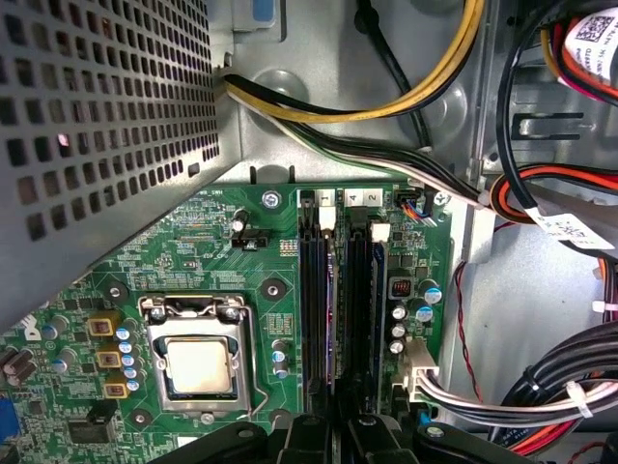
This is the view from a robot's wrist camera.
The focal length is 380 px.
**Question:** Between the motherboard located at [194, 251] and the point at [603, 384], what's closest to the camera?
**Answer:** the point at [603, 384]

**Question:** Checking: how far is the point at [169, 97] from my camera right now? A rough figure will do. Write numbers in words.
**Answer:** nine centimetres

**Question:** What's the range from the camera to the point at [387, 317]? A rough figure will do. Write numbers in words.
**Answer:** eighteen centimetres

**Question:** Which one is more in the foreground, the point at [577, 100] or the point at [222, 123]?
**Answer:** the point at [222, 123]

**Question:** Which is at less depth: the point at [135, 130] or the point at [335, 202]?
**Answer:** the point at [135, 130]

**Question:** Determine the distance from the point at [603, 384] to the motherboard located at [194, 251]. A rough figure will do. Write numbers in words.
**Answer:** seventeen centimetres

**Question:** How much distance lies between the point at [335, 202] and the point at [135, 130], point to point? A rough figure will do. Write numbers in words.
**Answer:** eleven centimetres

